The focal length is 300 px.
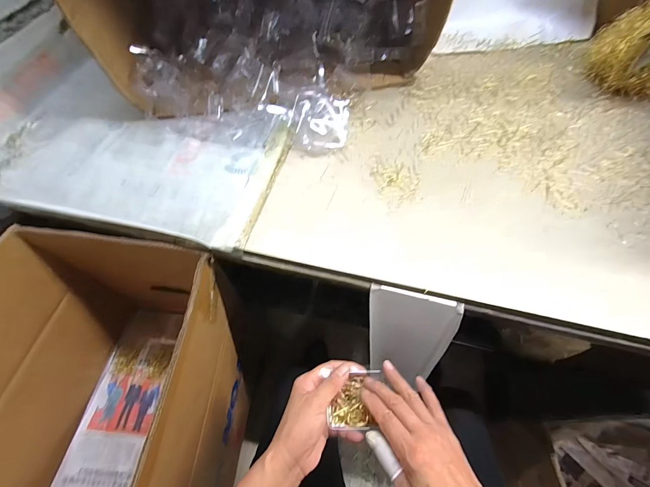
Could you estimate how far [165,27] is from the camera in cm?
54.4

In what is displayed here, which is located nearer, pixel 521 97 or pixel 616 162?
pixel 616 162

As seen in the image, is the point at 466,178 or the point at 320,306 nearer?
the point at 466,178

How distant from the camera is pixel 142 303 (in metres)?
0.706

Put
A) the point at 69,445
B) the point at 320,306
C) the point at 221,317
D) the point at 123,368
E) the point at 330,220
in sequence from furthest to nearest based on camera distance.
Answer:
the point at 320,306, the point at 123,368, the point at 69,445, the point at 221,317, the point at 330,220

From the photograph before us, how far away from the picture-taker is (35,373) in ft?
1.655

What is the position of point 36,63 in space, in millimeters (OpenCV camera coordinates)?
(-530, -332, 545)

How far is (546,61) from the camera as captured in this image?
0.645 metres

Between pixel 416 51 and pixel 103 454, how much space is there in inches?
39.38

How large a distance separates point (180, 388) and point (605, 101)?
34.06 inches

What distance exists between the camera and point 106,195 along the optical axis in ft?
1.504

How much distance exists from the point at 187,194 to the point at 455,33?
0.713m

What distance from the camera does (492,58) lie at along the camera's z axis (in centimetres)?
65.1

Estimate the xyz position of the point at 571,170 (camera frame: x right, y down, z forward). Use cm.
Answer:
(39.1, -11.5, 47.1)

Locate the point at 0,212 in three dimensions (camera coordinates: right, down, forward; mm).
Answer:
(-602, -57, 551)

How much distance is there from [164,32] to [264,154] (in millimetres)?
309

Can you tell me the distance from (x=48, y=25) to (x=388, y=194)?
27.23 inches

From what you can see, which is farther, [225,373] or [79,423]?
[79,423]

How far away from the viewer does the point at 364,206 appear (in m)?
0.450

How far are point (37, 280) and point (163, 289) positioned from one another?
20.9 centimetres

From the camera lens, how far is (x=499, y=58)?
65.0cm

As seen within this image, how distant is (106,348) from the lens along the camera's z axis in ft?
2.135

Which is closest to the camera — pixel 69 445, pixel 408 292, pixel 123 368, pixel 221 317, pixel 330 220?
pixel 408 292
